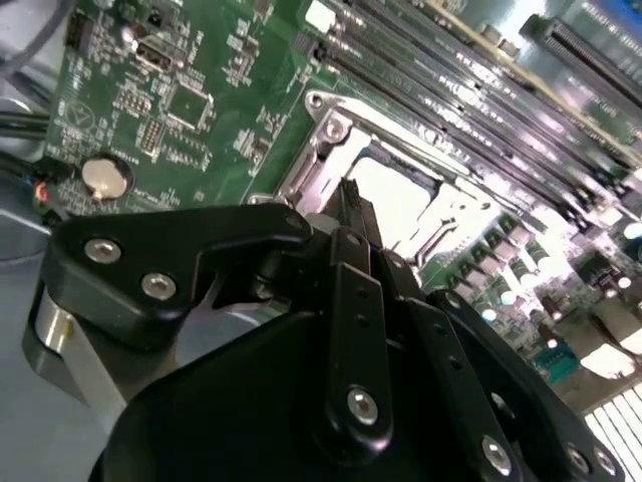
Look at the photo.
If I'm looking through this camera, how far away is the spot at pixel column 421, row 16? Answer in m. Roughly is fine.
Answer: Somewhere near 0.15 meters.
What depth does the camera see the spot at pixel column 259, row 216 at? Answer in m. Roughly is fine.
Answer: The spot at pixel column 259, row 216 sits about 0.11 meters away.
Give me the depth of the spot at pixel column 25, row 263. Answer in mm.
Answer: Roughly 179 millimeters from the viewpoint.
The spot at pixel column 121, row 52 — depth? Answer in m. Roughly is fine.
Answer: Approximately 0.16 meters.
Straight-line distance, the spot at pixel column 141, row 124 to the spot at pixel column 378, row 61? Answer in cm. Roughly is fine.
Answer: approx 10 centimeters
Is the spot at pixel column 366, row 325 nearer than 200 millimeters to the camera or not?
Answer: Yes.
